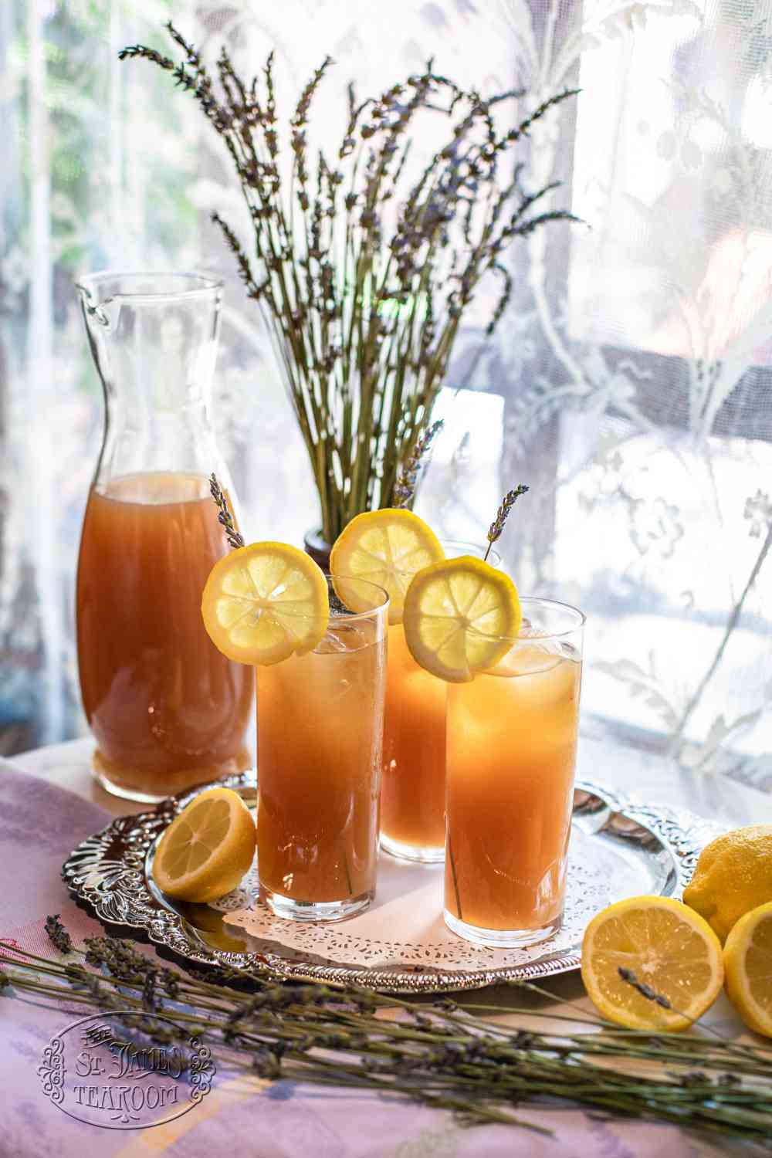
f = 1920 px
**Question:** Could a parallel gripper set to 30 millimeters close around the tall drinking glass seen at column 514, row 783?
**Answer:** no

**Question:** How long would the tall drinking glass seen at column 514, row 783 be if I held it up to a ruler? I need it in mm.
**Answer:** 155

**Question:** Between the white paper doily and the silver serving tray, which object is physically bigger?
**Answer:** silver serving tray

